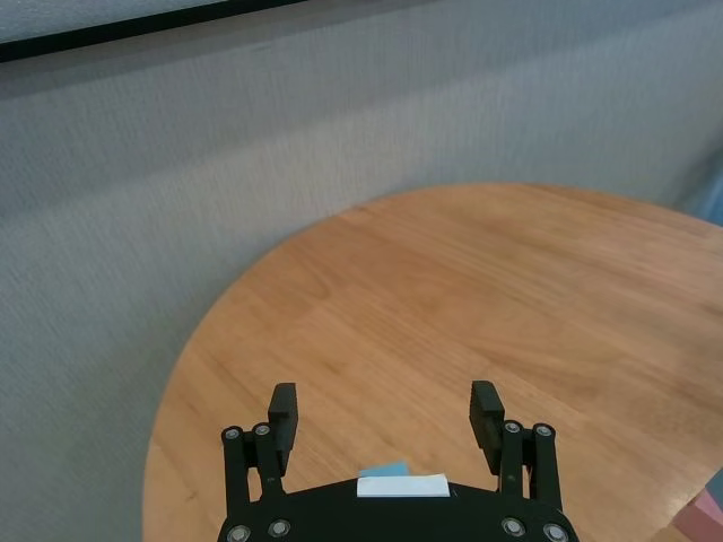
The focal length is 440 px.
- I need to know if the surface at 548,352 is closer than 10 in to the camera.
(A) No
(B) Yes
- A
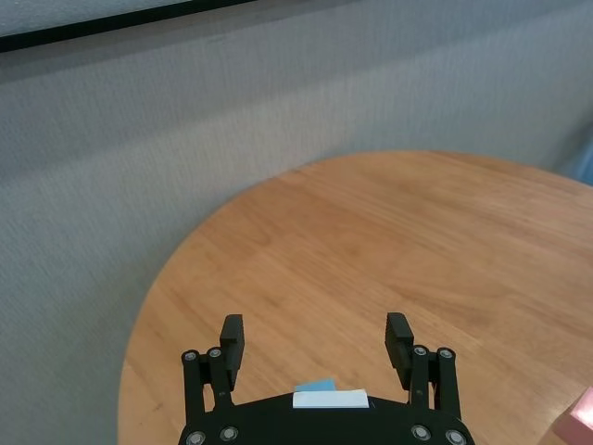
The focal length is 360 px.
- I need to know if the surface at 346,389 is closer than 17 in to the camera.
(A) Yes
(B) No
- A
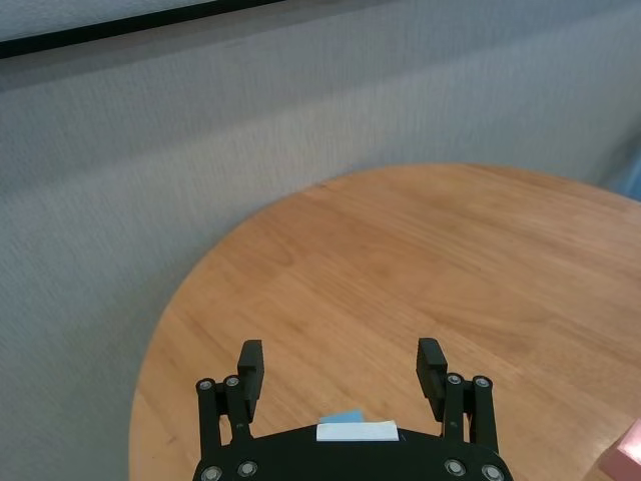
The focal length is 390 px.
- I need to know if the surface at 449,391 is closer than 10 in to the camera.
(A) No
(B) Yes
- B
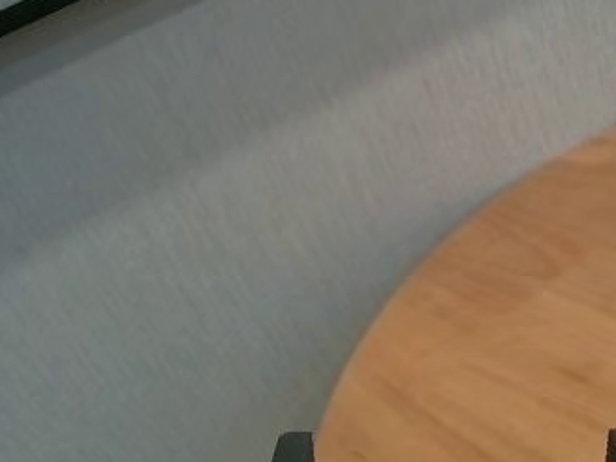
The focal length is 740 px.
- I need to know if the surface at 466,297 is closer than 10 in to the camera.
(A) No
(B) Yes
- A
